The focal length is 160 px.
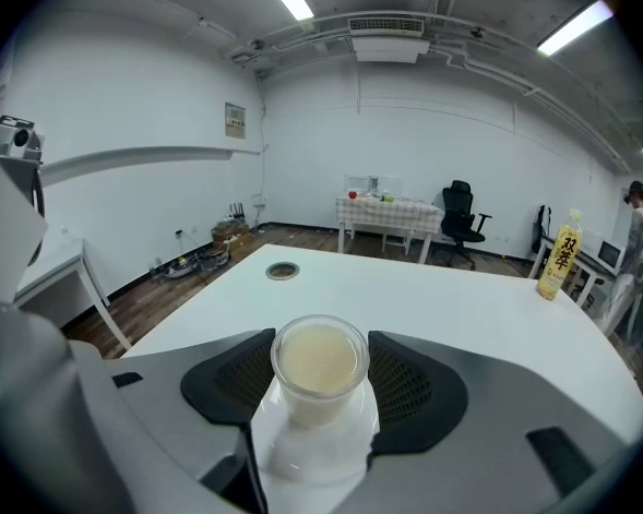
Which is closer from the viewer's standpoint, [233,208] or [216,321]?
[216,321]

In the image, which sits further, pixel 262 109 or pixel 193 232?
pixel 262 109

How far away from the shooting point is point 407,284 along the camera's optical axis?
0.841 ft

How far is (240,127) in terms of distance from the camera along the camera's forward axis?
74.38 inches

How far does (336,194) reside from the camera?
2.470 meters

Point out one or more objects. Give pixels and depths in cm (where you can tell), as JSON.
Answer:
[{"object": "bottle", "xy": [560, 257]}, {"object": "clear cup", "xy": [318, 371]}, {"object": "round grommet", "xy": [283, 271], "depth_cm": 29.6}, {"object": "white tabletop", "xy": [439, 296], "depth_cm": 22.7}, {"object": "white dish", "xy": [321, 459]}]

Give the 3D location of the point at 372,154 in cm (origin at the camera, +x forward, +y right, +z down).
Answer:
(204.7, 73.6, -146.4)

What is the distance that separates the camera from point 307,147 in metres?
2.257

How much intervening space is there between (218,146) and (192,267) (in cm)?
159.3

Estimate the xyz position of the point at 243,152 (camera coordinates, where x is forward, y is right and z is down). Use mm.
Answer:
(2144, -1215, -1627)

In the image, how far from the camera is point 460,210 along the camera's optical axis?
72.46 inches

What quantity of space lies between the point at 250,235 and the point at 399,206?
205.0 centimetres

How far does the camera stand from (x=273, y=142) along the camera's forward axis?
234.7 centimetres

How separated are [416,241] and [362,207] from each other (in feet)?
5.052

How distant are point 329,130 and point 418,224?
188.7 centimetres

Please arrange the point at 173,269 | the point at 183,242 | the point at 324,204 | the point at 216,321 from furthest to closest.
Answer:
1. the point at 324,204
2. the point at 183,242
3. the point at 173,269
4. the point at 216,321

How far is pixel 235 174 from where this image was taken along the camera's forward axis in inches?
84.08

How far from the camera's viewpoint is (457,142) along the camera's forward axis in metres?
1.573
